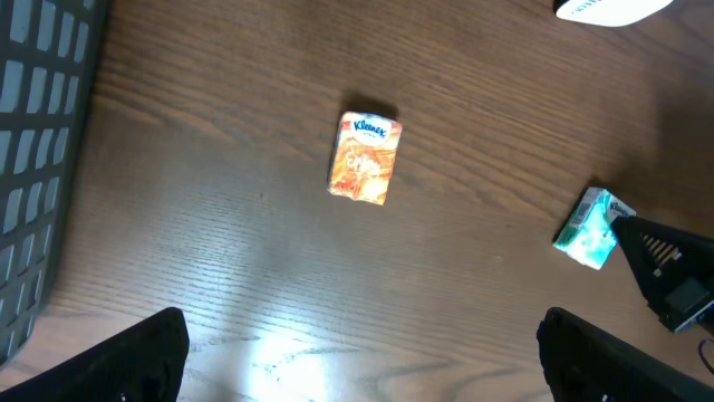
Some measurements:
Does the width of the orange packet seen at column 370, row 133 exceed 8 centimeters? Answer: No.
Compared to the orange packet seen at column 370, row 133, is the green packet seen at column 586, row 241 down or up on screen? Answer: Down.
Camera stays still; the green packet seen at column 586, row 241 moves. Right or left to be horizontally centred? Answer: Left.
